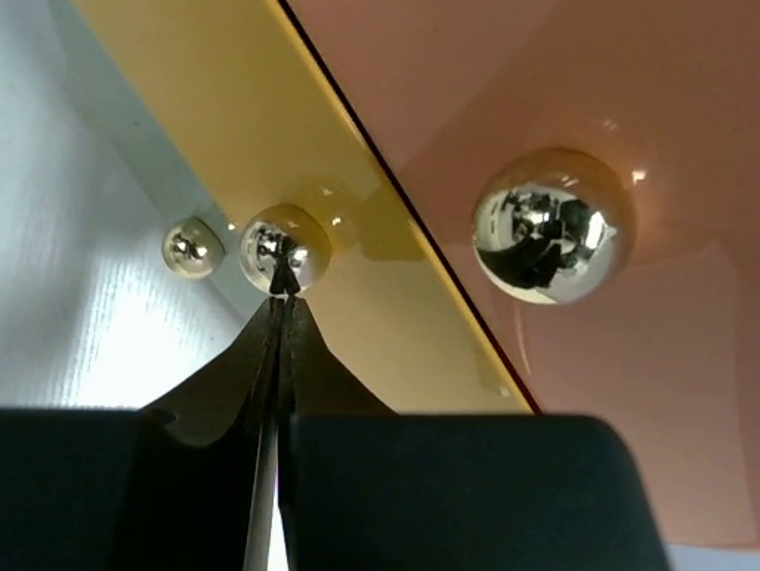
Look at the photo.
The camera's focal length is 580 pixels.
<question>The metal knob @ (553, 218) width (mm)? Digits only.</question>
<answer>22</answer>
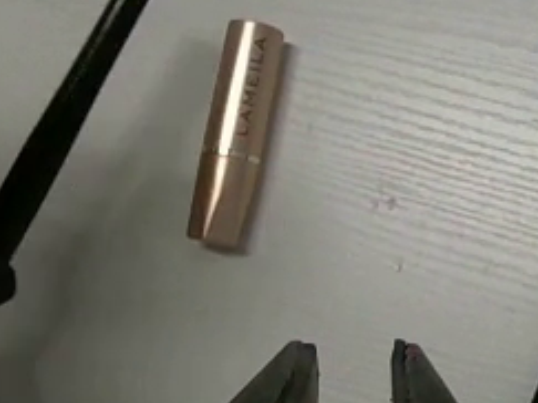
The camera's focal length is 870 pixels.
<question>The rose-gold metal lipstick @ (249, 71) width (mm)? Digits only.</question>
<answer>22</answer>
